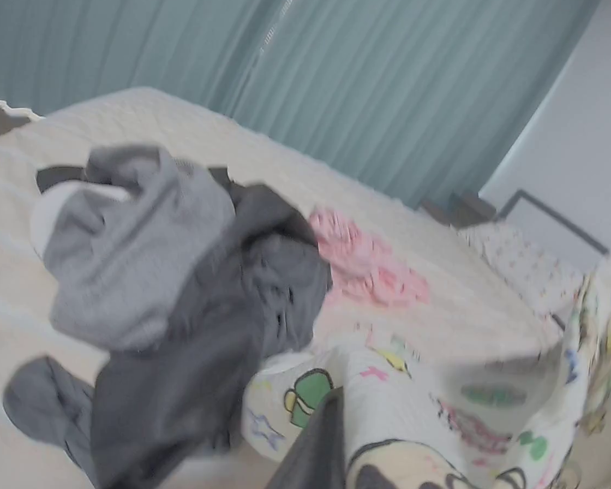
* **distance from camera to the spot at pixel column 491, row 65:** 1.259 m
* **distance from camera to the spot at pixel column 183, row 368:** 0.157 m
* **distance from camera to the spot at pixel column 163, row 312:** 0.188 m
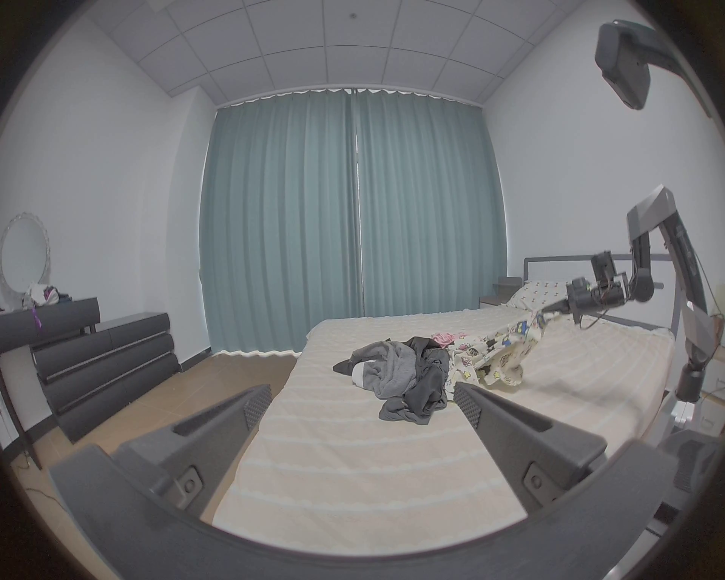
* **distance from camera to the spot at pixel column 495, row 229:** 1.867 m
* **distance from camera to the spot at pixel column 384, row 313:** 1.828 m
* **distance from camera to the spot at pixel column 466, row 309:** 1.555 m
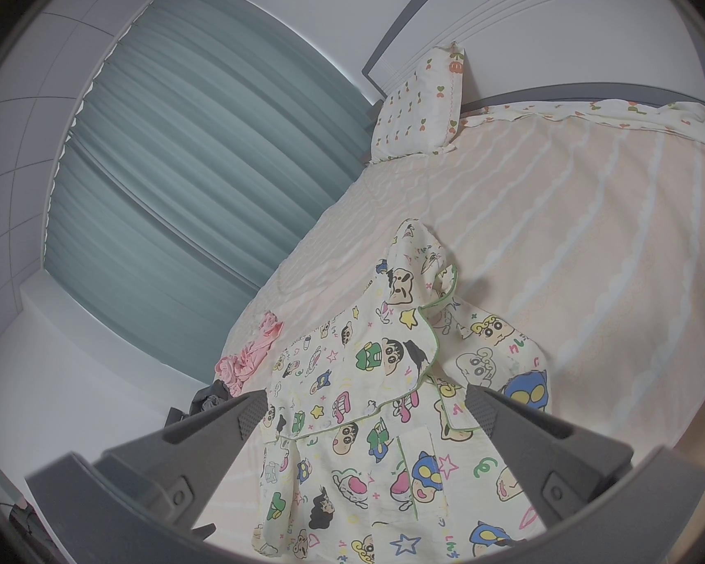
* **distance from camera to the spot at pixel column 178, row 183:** 1.224 m
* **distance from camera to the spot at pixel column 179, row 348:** 1.905 m
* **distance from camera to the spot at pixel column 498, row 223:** 0.278 m
